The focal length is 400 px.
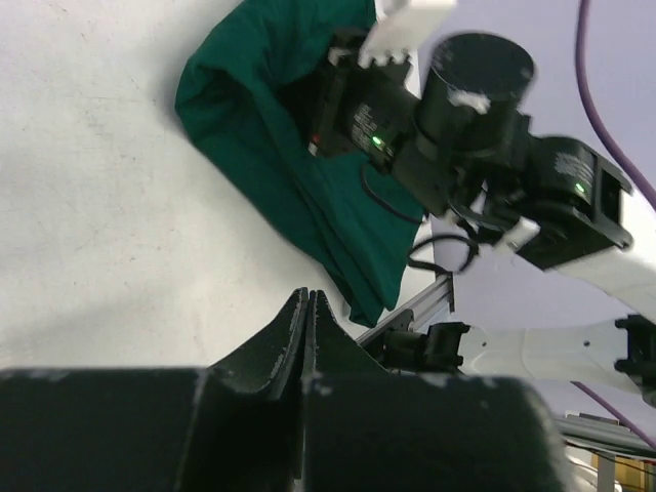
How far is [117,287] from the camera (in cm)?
30.6

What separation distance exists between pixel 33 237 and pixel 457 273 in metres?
0.79

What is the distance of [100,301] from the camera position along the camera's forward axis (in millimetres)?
296

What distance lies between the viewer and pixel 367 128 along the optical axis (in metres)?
0.30

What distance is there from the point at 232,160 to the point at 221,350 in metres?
0.18

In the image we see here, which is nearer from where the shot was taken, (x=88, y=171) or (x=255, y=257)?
(x=88, y=171)

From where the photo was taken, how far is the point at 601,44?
643mm

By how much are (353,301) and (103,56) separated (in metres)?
0.36

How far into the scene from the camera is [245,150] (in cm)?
36.0

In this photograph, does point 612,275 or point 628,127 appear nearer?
point 612,275

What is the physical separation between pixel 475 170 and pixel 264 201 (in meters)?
0.22

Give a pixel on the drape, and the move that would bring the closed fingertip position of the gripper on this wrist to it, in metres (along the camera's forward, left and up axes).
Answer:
(269, 174), offset (0.228, 0.048, 0.088)

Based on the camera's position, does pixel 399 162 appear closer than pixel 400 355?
Yes

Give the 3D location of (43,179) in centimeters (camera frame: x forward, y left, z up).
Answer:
(26.6, 18.8, 4.7)

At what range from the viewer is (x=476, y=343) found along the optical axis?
0.53 m

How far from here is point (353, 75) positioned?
0.29 metres

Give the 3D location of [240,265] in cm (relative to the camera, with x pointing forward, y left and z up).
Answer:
(40.4, 8.6, -1.5)

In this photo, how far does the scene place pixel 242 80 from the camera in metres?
0.31
